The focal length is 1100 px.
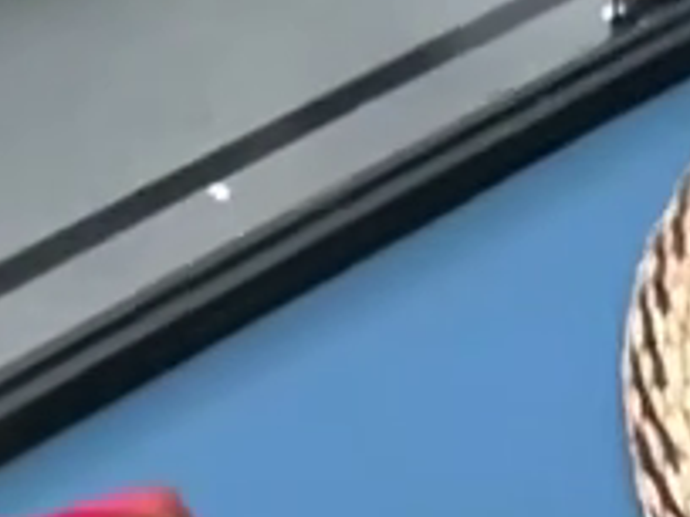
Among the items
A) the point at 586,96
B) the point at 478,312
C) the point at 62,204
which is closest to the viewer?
the point at 478,312

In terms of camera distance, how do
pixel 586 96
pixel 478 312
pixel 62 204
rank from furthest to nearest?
pixel 62 204, pixel 586 96, pixel 478 312

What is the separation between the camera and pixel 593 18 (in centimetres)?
188.3

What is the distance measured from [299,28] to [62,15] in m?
0.49

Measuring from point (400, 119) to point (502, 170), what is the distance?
143.4 cm

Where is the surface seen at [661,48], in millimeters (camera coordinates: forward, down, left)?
(408, -79, -119)

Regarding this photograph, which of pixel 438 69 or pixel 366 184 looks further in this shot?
pixel 438 69

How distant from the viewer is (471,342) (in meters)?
0.35

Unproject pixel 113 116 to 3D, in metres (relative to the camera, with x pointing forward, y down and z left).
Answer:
(2.019, -0.233, 0.374)

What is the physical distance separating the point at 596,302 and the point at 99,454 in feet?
0.54

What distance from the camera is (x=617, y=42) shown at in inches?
16.37

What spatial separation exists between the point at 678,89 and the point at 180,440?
0.727 ft

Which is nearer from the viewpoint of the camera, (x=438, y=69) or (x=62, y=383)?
(x=62, y=383)

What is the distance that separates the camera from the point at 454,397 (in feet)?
1.11

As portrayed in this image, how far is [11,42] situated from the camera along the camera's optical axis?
2257 millimetres

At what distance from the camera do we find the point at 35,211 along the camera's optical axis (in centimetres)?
189.4

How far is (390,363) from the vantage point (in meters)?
0.35

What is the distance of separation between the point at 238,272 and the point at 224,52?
173.6 cm

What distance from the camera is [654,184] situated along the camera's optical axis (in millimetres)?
381

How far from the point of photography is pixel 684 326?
0.33 m

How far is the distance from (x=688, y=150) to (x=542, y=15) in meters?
1.60

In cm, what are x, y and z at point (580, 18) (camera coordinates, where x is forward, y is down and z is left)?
(189.5, -41.1, -40.7)

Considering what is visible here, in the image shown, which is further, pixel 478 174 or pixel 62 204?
pixel 62 204
